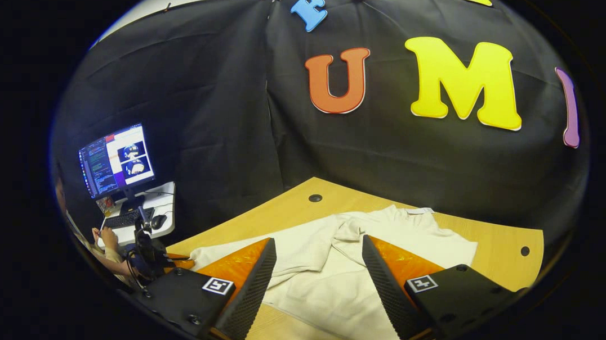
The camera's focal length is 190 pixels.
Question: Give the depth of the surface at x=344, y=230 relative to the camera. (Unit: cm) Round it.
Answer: It's 48 cm away.

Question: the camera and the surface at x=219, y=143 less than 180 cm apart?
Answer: yes

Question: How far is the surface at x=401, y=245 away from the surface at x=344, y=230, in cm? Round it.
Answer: Roughly 17 cm.

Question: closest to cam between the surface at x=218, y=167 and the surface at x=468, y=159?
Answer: The surface at x=468, y=159 is in front.

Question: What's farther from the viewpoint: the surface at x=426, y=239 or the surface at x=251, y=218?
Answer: My answer is the surface at x=251, y=218.

